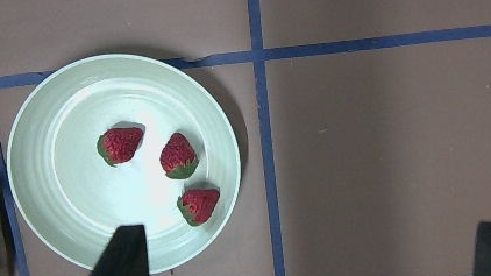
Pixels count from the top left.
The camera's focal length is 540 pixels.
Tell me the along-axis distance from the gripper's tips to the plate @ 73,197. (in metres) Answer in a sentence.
To be level with the plate @ 73,197, the gripper must still advance 0.290 metres.
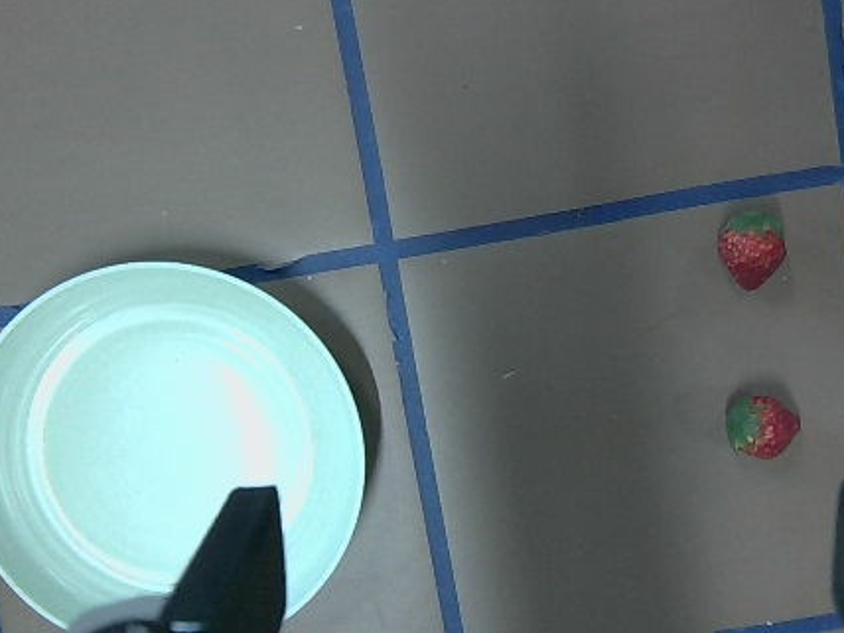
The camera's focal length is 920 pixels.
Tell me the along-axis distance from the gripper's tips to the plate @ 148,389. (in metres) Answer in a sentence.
To be level with the plate @ 148,389, the gripper must still advance 0.275 metres.
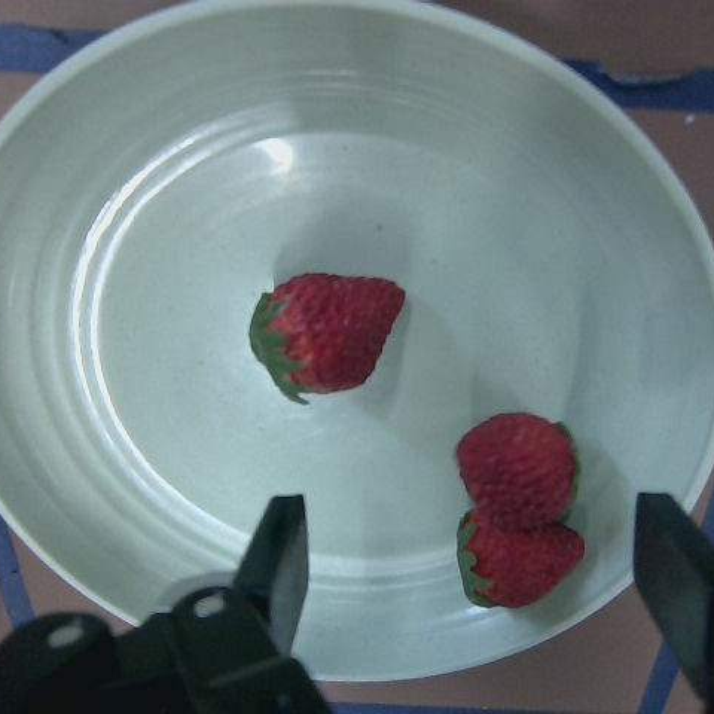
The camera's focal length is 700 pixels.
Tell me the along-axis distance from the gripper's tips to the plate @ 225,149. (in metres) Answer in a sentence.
To be level with the plate @ 225,149, the gripper must still advance 0.012 metres.
